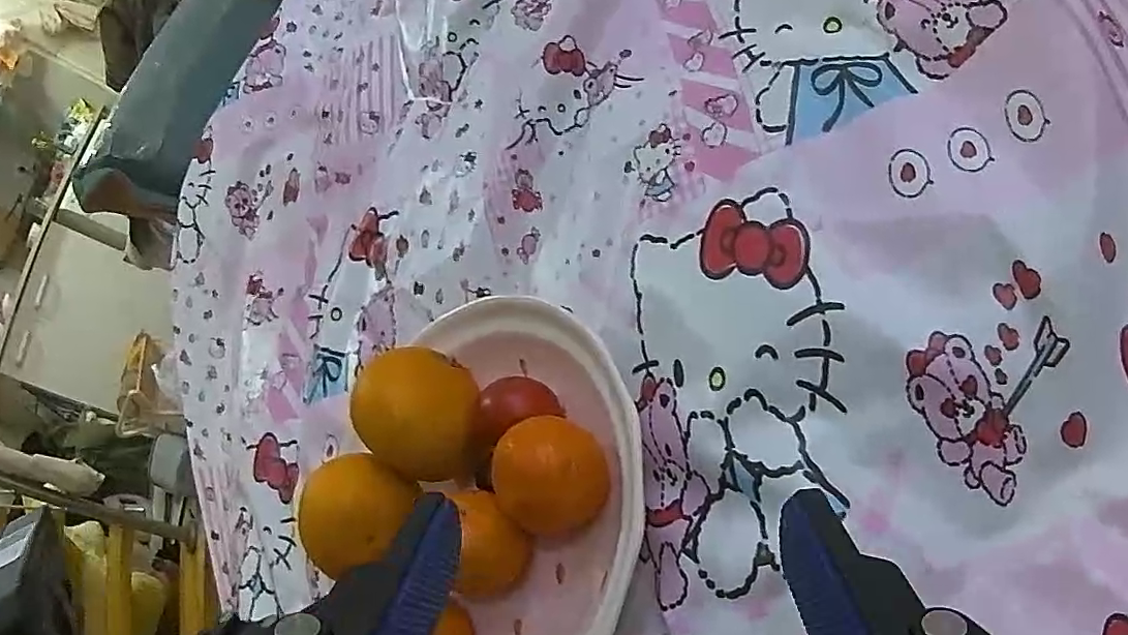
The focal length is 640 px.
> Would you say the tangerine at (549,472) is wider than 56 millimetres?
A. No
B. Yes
A
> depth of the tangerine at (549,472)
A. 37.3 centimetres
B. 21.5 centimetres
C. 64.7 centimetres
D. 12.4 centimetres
B
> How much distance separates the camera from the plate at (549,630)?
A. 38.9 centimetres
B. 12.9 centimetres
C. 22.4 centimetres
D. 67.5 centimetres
C
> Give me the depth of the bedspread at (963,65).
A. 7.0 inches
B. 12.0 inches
A
